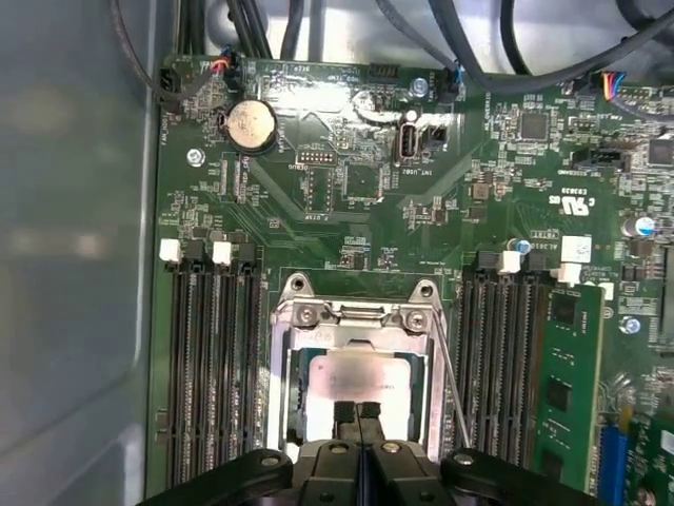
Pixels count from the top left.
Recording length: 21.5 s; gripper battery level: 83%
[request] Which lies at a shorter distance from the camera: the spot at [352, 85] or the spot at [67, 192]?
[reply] spot at [67, 192]
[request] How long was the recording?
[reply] The recording was 21.5 seconds long.
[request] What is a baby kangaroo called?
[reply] A joey
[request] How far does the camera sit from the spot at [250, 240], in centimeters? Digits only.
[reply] 18.0
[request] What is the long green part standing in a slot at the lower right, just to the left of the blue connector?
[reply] A memory module (RAM stick)
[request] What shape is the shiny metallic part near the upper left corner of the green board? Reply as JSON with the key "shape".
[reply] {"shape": "round"}
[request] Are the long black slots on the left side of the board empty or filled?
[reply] Empty
